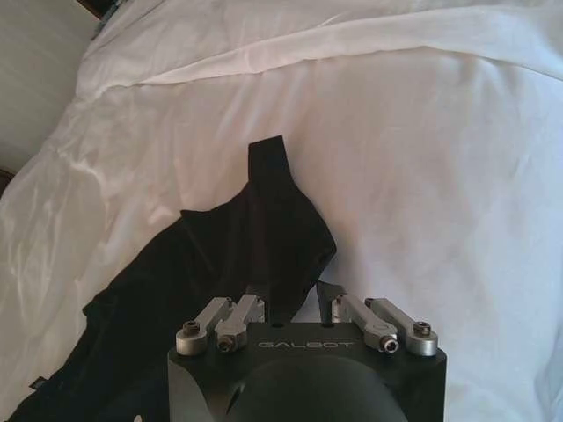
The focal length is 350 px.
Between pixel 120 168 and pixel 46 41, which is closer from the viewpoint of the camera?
pixel 120 168

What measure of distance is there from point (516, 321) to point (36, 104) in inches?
144.70

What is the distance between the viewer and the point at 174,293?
354mm

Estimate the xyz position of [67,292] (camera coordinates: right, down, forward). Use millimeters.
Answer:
(-324, 122, 525)

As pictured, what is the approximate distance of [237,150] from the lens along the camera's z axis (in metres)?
0.400

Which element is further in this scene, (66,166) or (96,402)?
(66,166)

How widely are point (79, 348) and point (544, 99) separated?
1.670 feet

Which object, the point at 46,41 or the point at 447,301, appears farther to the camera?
the point at 46,41

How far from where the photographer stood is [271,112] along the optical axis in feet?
1.274

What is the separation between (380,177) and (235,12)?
351mm

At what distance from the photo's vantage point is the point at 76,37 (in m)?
3.036

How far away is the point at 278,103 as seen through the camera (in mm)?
387

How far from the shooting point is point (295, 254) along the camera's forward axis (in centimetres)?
26.2

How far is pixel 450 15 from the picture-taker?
0.258 m

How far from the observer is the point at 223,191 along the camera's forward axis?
388mm

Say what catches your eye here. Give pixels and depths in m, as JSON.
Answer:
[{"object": "black sleeve", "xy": [274, 228], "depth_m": 0.280}]

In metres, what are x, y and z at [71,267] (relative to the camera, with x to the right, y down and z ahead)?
(-0.336, 0.089, 0.557)

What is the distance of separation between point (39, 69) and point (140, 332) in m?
3.453
